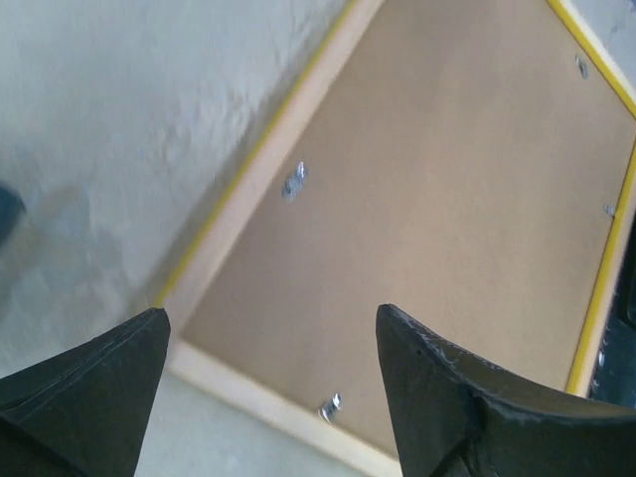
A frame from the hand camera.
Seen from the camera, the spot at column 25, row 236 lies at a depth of 7.3 in.
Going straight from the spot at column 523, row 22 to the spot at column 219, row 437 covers 16.2 in.
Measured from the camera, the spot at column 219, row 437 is 8.7 in away.
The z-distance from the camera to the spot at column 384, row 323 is 5.4 in.
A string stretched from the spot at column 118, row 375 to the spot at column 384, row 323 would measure 3.1 in.
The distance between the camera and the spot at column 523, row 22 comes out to 15.2 in.
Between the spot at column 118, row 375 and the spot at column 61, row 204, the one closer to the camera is the spot at column 118, row 375.
